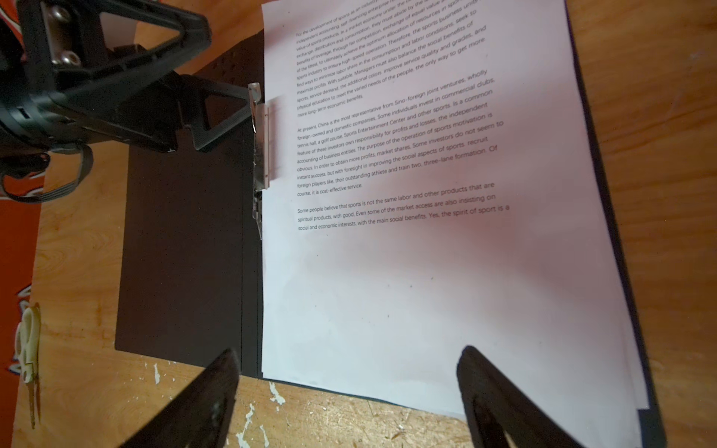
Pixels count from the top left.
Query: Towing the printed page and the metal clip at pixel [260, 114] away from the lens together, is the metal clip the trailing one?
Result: no
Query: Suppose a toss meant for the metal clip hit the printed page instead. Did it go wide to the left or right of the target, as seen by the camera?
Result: right
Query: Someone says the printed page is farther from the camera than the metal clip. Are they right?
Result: no
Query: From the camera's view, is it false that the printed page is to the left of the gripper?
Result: yes
